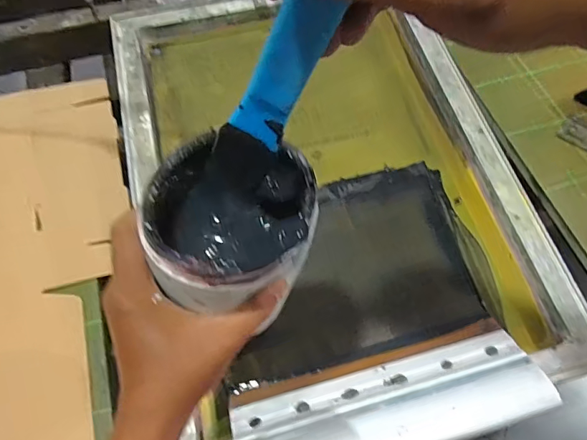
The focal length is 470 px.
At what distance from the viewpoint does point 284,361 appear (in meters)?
0.52

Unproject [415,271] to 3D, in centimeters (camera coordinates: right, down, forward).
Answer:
(14.6, 6.1, 55.5)

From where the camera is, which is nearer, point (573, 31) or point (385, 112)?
point (573, 31)

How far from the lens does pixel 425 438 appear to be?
1.322 ft

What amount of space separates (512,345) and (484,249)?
0.436ft

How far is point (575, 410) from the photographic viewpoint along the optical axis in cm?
127.8

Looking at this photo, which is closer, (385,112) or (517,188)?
(517,188)

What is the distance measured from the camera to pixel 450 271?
0.55m

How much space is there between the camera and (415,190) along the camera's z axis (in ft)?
1.98

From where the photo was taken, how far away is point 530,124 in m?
0.66

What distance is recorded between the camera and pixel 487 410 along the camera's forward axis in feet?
1.36

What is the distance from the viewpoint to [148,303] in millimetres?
282

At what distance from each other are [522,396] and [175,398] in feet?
1.05

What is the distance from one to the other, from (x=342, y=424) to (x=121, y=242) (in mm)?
267

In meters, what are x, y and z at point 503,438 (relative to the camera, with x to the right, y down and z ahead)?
(0.587, 0.612, 1.264)

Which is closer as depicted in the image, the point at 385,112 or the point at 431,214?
the point at 431,214

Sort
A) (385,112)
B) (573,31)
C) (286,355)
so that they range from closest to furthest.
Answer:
1. (573,31)
2. (286,355)
3. (385,112)

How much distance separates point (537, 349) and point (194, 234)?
1.358 feet

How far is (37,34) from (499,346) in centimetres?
77.0

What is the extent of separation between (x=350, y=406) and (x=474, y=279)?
0.22 meters

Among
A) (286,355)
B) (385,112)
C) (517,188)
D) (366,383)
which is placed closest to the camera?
(366,383)

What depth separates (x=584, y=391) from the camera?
129.1 centimetres

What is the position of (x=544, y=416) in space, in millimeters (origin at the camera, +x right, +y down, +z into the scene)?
(700, 549, 1258)
